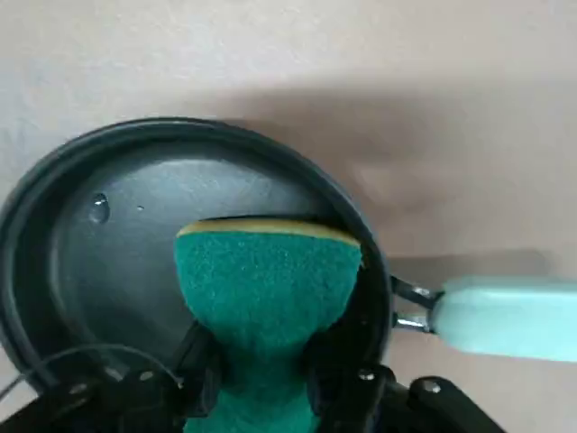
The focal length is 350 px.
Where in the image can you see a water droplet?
(98, 209)

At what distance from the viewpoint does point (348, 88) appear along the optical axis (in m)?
0.135

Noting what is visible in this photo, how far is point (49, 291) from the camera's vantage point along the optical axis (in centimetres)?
16.0

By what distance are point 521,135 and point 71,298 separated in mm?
212

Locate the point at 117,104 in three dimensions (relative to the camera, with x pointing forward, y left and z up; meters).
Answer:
(0.140, 0.070, 0.047)

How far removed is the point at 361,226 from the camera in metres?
0.127

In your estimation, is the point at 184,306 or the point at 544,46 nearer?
the point at 544,46

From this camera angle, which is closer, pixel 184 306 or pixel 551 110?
pixel 551 110

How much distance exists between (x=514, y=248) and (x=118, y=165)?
175mm

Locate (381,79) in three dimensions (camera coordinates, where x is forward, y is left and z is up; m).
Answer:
(0.133, -0.035, 0.054)

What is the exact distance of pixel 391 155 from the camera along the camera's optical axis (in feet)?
0.470

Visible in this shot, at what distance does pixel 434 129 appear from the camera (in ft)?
0.456

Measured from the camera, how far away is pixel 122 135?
0.119m

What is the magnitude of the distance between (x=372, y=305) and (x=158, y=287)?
3.91 inches

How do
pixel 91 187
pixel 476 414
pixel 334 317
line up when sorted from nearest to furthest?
pixel 476 414, pixel 334 317, pixel 91 187

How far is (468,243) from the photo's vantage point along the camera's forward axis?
155mm

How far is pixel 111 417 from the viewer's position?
89 millimetres

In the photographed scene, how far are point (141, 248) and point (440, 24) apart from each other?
15.2 centimetres
